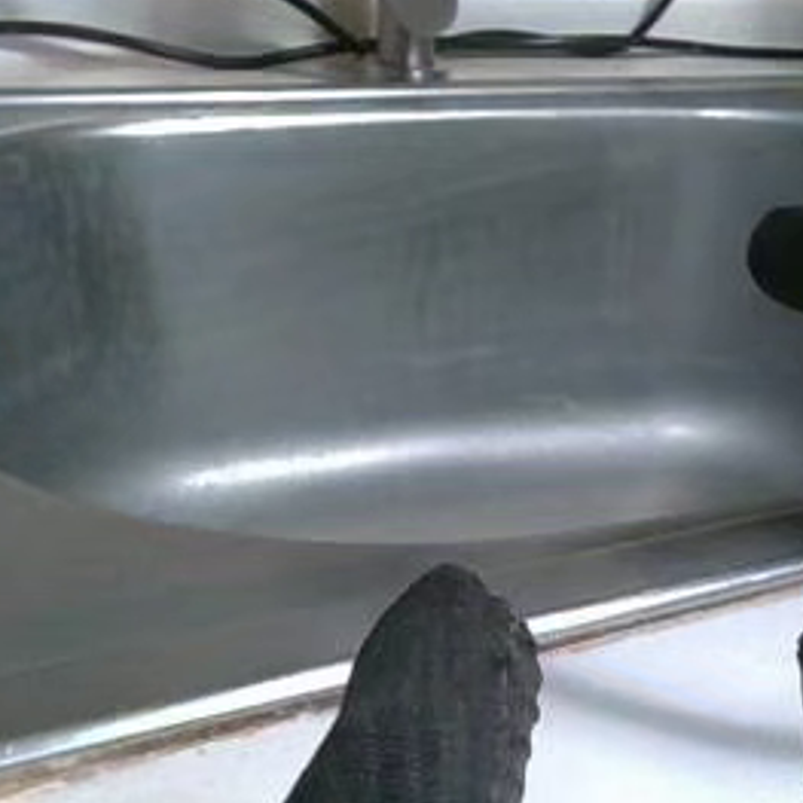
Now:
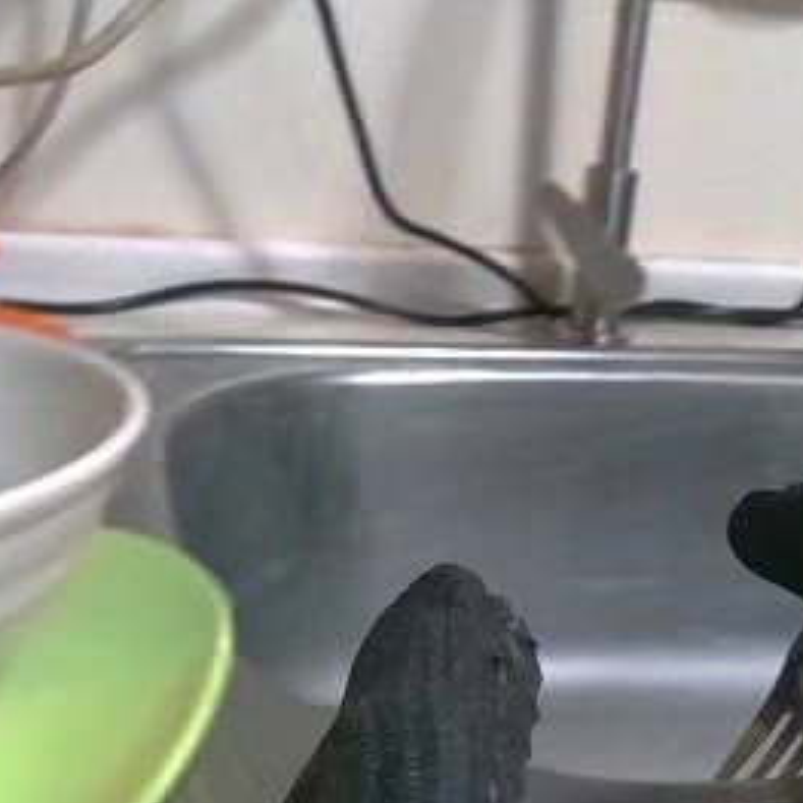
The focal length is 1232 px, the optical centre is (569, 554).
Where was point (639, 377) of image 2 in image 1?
[462, 115]
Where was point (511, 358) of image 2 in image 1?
[313, 100]
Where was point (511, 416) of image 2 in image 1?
[317, 168]
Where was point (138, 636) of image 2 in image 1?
out of view
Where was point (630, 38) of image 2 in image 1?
out of view
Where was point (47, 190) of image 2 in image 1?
out of view
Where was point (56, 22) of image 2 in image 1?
out of view
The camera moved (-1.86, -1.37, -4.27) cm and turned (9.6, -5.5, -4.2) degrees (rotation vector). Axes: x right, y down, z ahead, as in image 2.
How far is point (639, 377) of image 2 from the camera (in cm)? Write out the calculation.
Same point in image 1: (462, 115)
Lens distortion: small
Corrected for the turn = (462, 115) rotated by (-9.6, 5.5, 4.2) degrees = (606, 335)
Disparity in y = 335 - 377 = -42 px
Pixels from centre = 335 - 554 = -219 px
Depth = (focal length * move down - pixels from centre * move ahead) / disparity = (1232 * (-1.37) - (-219) * (-4.27)) / (-42) = (-1687.84 - 935.13) / (-42) = -2622.97 / (-42) = 62.5 cm
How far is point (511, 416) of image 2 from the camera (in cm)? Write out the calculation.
Same point in image 1: (317, 168)
Lens distortion: small
Corrected for the turn = (317, 168) rotated by (-9.6, 5.5, 4.2) degrees = (465, 377)
Disparity in x = 465 - 511 = -46 px
Pixels from centre = 465 - 569 = -104 px
Depth = (focal length * move right - pixels from centre * move ahead) / disparity = (1232 * (-1.86) - (-104) * (-4.27)) / (-46) = (-2291.52 - 444.08) / (-46) = -2735.6 / (-46) = 59.5 cm
